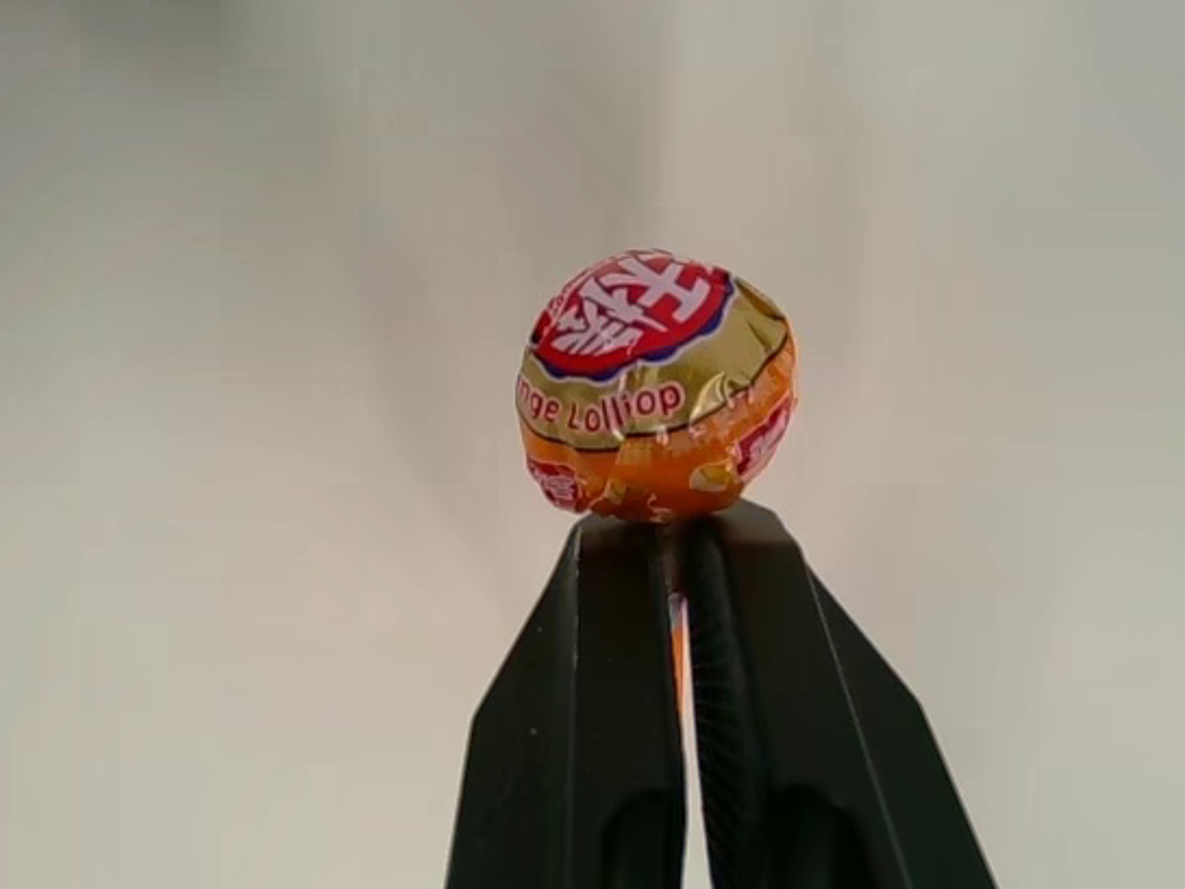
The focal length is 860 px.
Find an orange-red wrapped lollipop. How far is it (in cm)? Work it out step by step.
Position in the image: (655, 390)
Opposite edges: (520, 368), (791, 404)
Apparent size = √((791 − 520)² + (404 − 368)²) = 273 px
Real size ≈ 2.7 cm
Distance from the camera = focal length × real size ÷ apparent size = 860 × 2.7 ÷ 273 = 8.5 cm
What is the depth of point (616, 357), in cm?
8.0
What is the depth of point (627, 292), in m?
0.085
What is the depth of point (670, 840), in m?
0.061
